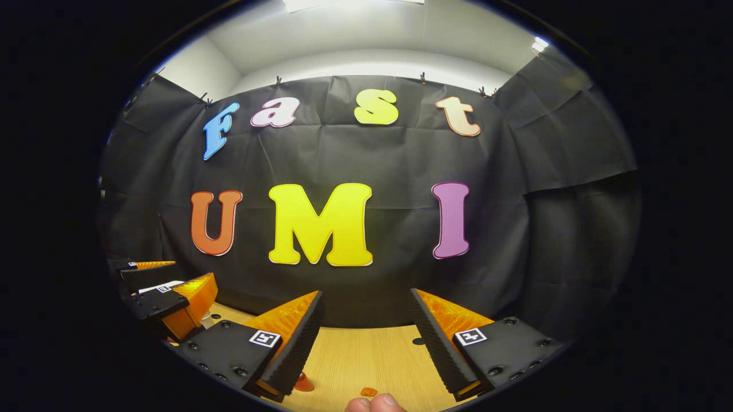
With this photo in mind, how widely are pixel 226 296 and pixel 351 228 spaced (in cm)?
63.5

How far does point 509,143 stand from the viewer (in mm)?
692

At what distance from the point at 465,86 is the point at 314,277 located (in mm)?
1424

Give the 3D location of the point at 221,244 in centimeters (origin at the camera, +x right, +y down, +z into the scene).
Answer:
(-55.2, 14.3, 52.4)

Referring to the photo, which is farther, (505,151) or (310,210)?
(505,151)

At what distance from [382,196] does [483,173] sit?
459 mm

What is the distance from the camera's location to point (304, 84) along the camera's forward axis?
66.3cm

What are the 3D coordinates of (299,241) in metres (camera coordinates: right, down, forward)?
(-0.218, 0.110, 0.559)

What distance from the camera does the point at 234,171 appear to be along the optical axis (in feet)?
1.84

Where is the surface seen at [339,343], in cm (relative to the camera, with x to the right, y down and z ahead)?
(-10.0, 54.0, 49.4)

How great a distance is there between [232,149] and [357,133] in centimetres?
53.3

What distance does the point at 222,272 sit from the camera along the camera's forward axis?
50.9cm

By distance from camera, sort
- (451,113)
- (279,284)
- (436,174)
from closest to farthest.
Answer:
(279,284) → (436,174) → (451,113)

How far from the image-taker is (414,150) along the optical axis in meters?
0.65

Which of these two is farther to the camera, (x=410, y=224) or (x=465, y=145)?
(x=465, y=145)

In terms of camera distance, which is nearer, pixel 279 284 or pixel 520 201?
pixel 279 284

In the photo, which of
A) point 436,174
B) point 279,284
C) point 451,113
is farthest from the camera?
point 451,113

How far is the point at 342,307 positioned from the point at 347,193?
18.11 inches

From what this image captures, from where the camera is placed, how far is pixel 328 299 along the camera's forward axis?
22.17 inches

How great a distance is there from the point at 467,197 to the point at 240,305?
1.04 metres

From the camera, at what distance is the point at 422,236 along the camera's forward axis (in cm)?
57.4

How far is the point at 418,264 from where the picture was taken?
0.57 meters

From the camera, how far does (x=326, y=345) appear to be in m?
0.47
